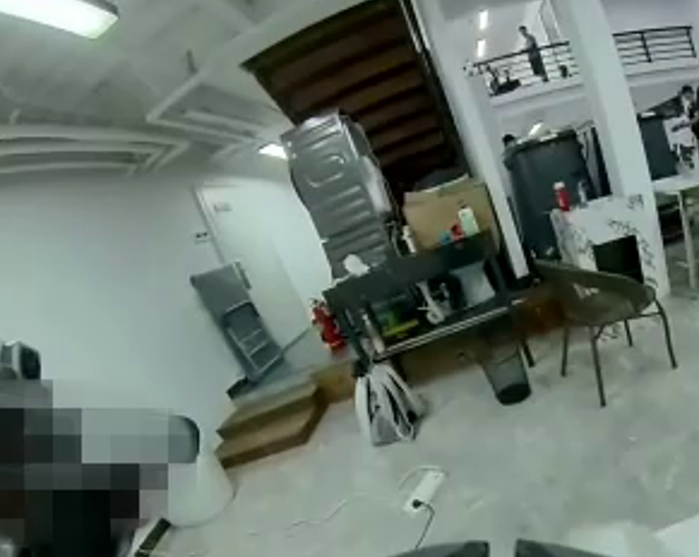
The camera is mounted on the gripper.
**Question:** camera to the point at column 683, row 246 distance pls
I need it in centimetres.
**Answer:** 193.3 centimetres from the camera.

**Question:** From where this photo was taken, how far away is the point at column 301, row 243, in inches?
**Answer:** The depth is 230.4 inches.

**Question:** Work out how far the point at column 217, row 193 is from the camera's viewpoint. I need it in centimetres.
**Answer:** 448.3 centimetres, roughly.

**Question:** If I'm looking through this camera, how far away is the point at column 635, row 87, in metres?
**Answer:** Its depth is about 5.984 metres.

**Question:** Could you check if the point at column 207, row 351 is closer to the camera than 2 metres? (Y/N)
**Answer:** N

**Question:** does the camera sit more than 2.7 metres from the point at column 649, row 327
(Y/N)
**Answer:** N

